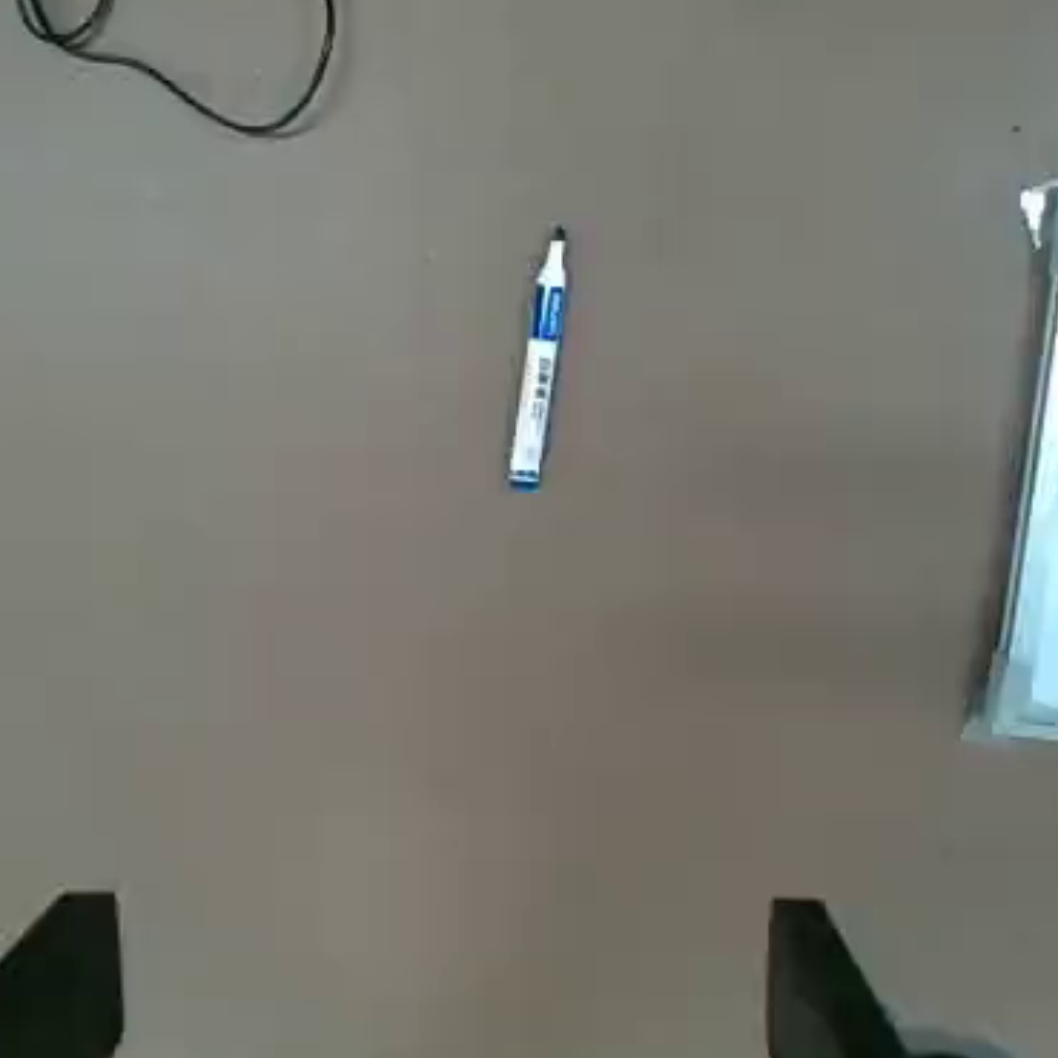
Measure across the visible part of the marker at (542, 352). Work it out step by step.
Real span ≈ 13.8 cm
Edges: (523, 491), (559, 230)
Span in pixels = √((559 − 523)² + (491 − 230)²) = 263 px
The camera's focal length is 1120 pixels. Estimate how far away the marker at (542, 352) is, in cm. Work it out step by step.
Depth = focal length × real span / span in pixels = 1120 × 13.8 / 263 = 58.8 cm
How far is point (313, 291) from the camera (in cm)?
59.2
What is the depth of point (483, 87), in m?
0.57
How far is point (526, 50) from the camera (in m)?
0.56
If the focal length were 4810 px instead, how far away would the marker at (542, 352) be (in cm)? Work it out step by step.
Depth = focal length × real span / span in pixels = 4810 × 13.8 / 263 = 252.4 cm
